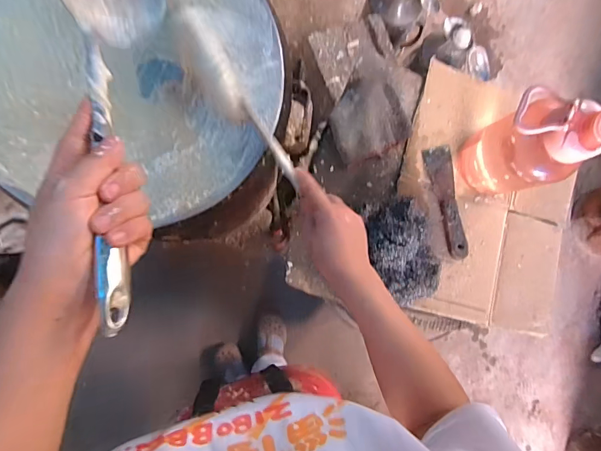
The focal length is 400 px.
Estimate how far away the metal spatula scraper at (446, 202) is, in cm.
64.0
